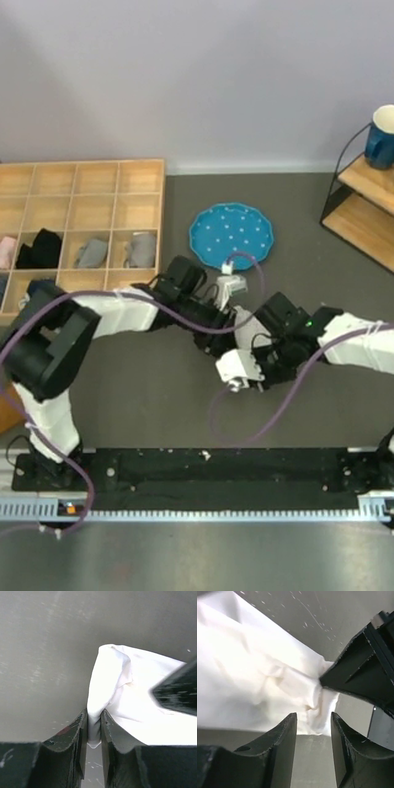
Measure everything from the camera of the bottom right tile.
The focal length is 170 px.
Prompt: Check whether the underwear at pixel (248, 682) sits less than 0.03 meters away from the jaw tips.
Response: Nope.

